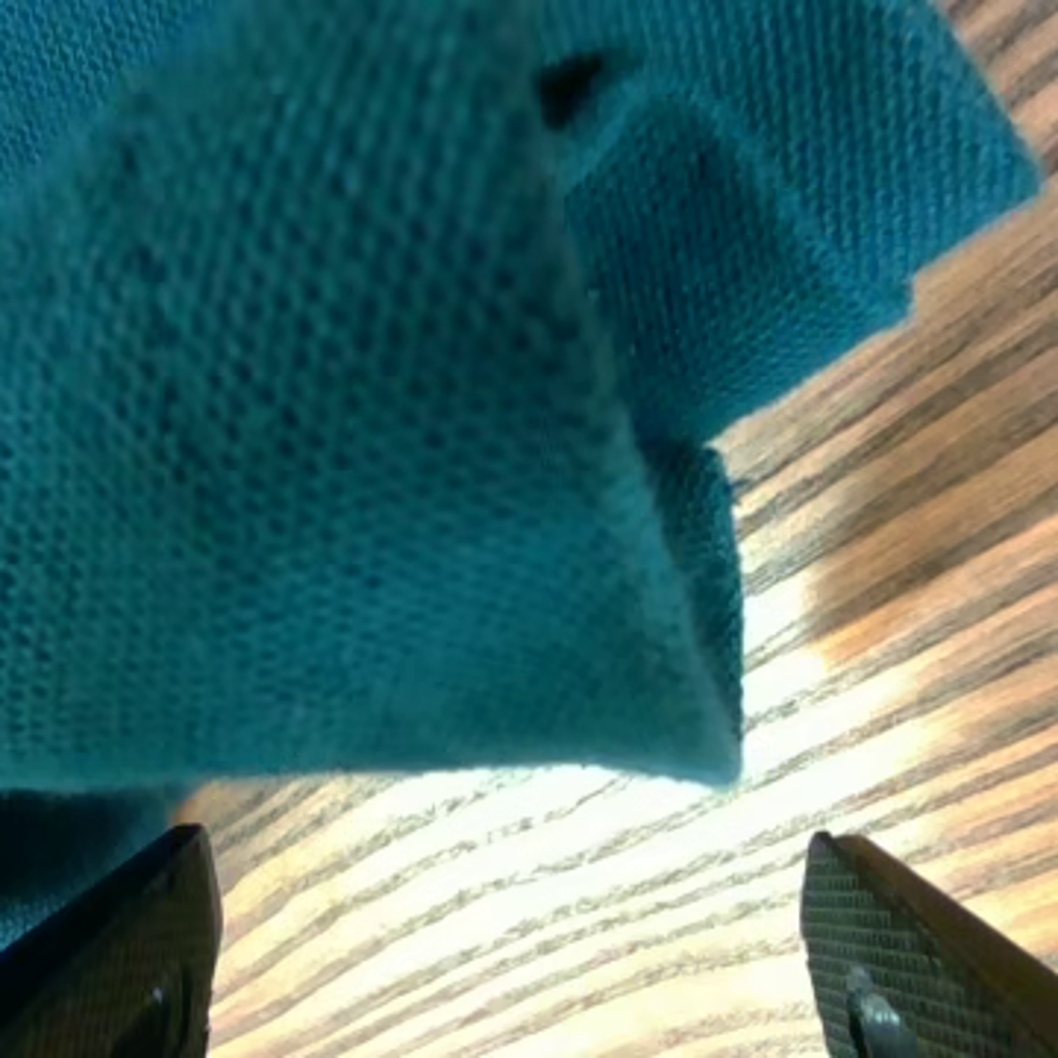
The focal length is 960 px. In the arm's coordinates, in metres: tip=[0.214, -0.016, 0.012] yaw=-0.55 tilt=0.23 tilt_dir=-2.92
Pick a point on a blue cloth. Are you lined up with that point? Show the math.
Blue cloth: pixel (192, 336)
Where the gripper would land: (564, 703)
Offset right in the image ≈ -0.019 m
Offset up in the image ≈ 0.060 m
Image right, in the arm's axes = (cos(yaw), sin(yaw)) = (cos(-0.55), sin(-0.55)) = (0.853, -0.523)
Image up, in the arm's axes = (-sin(yaw), cos(yaw)) = (0.523, 0.853)
Move = offset right * image right + offset up * image up = -0.019 * (0.853, -0.523) + 0.060 * (0.523, 0.853) = (0.015, 0.061) m
Goal = tip + move = (0.214, -0.016) + (0.015, 0.061) = (0.229, 0.045) m
Length of the move = sqrt(0.015^2 + 0.061^2) = 0.063 m
Lined up (within 0.02 m)? 0.063 >= 0.02, so no
